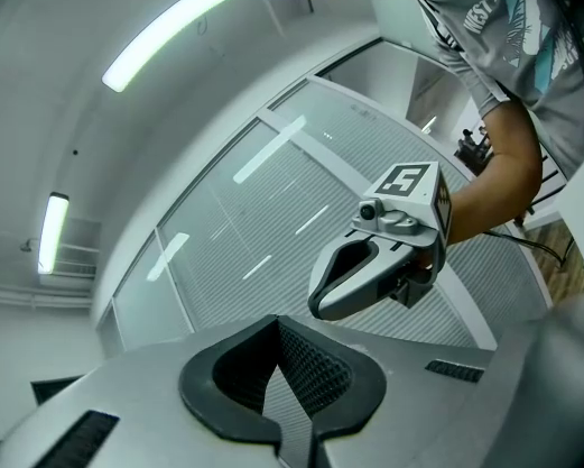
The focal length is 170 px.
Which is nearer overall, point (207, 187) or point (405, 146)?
point (405, 146)

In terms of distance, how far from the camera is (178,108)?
4.148 ft

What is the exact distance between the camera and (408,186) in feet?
0.52

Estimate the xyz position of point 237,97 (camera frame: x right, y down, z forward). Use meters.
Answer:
(-0.461, -1.239, 1.222)

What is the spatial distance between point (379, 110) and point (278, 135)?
25.61 inches

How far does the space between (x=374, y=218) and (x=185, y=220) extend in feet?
4.33

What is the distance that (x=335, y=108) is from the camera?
93.4cm

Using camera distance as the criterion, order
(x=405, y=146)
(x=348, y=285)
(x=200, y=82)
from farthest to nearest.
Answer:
1. (x=200, y=82)
2. (x=405, y=146)
3. (x=348, y=285)

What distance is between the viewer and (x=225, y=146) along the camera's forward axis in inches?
44.21

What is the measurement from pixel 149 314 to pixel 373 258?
173.9 cm

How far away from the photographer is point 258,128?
1098 millimetres

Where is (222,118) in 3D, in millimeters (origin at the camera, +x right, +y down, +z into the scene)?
(-579, -1011, 1219)

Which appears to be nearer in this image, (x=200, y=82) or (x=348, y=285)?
(x=348, y=285)

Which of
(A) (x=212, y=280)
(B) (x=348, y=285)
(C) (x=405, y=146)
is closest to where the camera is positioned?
(B) (x=348, y=285)

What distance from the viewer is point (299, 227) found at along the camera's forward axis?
876mm

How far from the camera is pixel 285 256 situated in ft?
2.85

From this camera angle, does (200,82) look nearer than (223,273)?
No

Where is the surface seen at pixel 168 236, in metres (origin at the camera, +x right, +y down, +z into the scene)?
(-1.002, 0.019, 1.168)

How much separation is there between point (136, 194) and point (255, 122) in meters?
1.50

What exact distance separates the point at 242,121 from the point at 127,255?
70.12 inches

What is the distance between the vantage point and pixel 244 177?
1044mm

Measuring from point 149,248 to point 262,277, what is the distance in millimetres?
1177

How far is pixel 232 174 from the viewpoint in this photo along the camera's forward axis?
1081 millimetres
